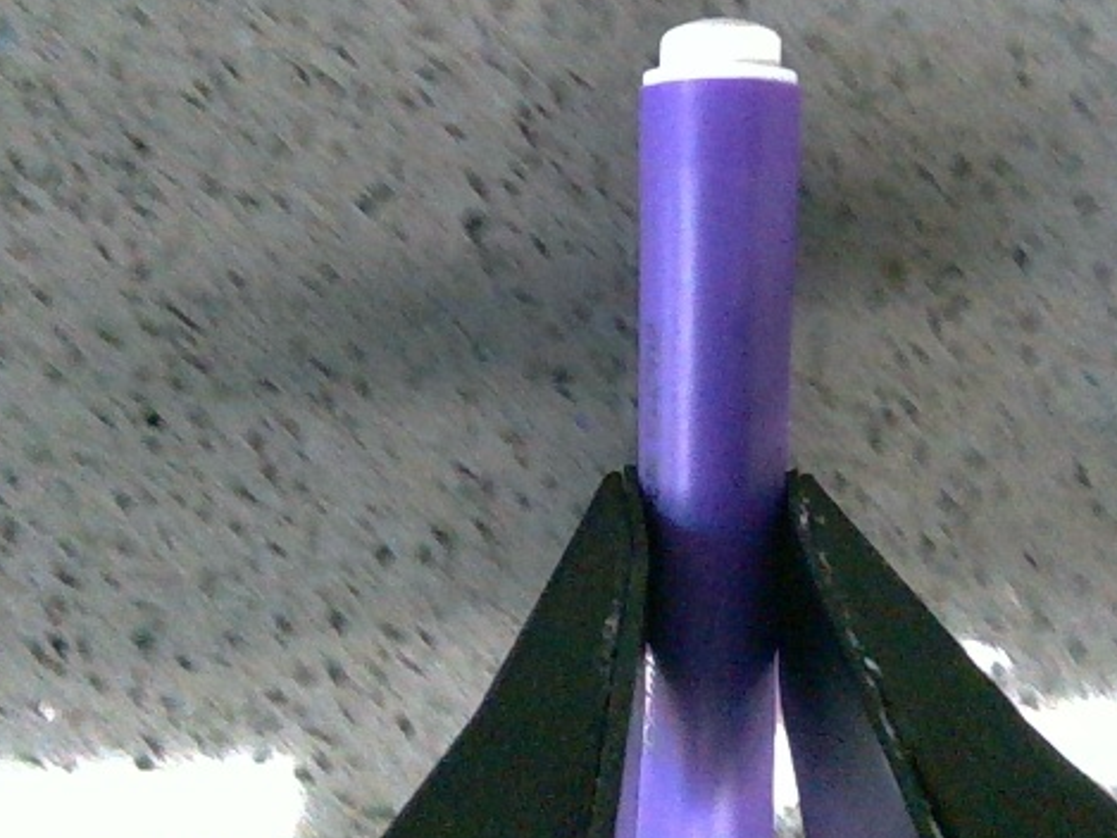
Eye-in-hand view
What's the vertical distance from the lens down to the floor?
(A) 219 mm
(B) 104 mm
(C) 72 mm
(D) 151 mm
(B)
